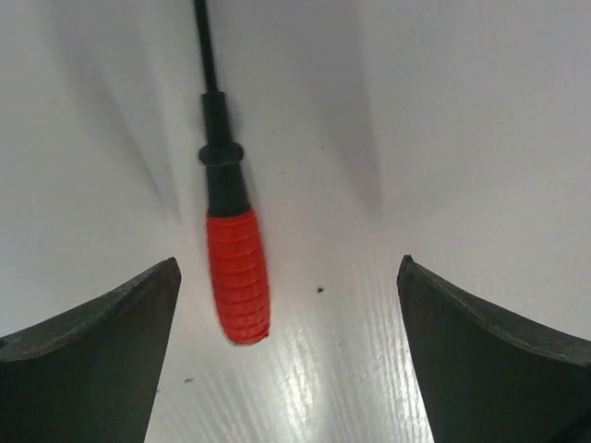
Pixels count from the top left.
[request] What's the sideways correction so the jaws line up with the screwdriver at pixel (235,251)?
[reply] 0.019 meters to the left
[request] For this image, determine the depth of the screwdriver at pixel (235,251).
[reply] ~0.147 meters
